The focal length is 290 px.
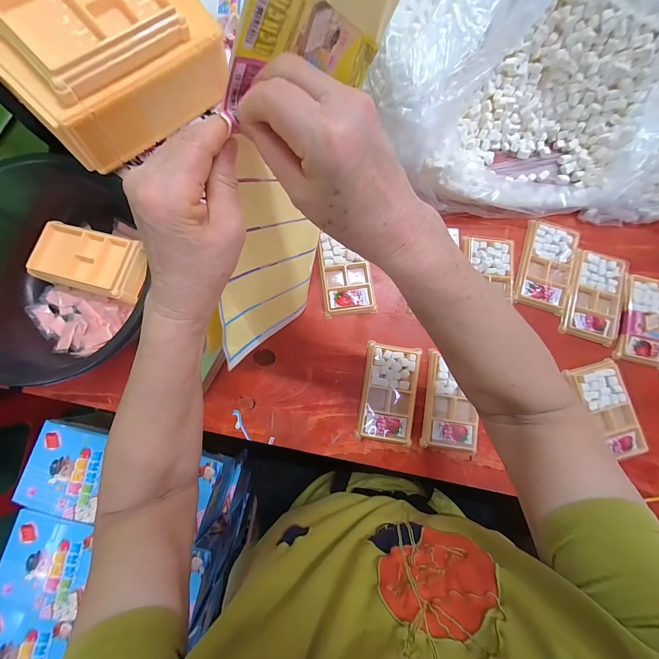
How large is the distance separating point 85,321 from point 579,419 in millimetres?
567

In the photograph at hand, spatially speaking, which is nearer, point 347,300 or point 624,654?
point 624,654

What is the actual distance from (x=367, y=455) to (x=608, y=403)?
35.7 centimetres

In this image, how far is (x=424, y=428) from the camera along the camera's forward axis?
0.410 metres

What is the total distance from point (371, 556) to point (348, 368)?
0.717 ft

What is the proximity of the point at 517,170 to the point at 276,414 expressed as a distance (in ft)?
1.781

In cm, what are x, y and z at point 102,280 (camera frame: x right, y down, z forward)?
(-29.9, -6.4, 37.7)

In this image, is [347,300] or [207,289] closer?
[207,289]

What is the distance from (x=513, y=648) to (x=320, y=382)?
0.978 feet

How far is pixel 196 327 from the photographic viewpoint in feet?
0.720

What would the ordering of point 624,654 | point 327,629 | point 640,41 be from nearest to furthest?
point 624,654
point 327,629
point 640,41

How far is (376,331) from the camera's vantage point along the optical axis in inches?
17.03

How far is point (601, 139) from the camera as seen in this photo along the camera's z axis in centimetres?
44.5

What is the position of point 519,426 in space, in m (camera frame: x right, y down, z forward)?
(0.166, 0.085, 0.250)

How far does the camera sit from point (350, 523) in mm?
321

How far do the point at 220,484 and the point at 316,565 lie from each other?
0.358 meters

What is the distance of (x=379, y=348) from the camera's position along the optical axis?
415mm

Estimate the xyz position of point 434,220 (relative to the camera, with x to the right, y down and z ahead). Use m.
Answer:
(0.073, -0.076, 0.199)

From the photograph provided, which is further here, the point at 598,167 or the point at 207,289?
the point at 598,167

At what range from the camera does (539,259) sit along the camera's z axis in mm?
439

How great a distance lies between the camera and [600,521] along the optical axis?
0.190 m

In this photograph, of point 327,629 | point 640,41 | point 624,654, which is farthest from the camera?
point 640,41

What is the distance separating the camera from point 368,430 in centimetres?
40.1
